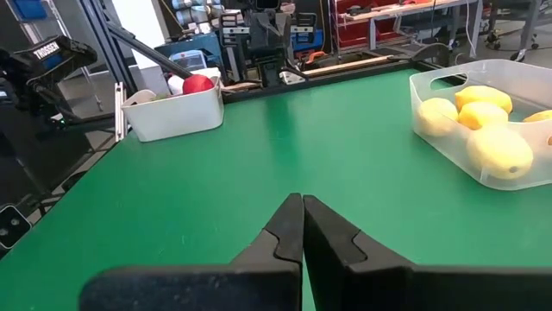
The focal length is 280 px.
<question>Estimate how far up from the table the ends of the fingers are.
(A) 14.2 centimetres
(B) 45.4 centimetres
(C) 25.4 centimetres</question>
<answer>A</answer>
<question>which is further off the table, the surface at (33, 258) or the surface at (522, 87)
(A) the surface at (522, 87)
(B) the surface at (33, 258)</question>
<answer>A</answer>
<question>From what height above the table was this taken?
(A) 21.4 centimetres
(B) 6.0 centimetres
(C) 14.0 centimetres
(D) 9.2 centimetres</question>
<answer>A</answer>
